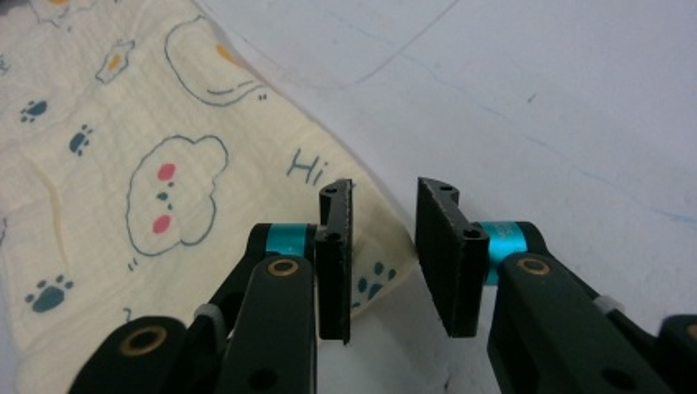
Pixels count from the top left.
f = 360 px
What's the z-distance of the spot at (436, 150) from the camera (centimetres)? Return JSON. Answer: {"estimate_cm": 12.8}
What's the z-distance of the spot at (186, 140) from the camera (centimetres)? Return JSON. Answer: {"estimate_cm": 16.0}
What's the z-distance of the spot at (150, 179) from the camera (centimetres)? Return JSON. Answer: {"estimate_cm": 15.7}
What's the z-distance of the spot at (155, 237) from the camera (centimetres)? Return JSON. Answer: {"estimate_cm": 14.4}
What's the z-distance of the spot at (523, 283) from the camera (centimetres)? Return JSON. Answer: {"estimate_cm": 6.3}
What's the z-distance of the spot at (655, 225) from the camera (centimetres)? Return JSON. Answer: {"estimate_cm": 10.2}
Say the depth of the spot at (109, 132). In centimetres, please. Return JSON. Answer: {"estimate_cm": 17.7}
